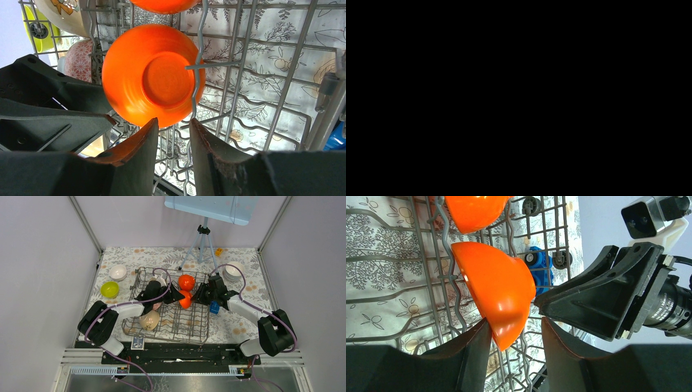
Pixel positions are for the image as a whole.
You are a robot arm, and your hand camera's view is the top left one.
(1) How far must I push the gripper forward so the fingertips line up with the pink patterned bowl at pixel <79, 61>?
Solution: ~12.1 centimetres
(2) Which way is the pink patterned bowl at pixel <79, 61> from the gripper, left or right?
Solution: Left
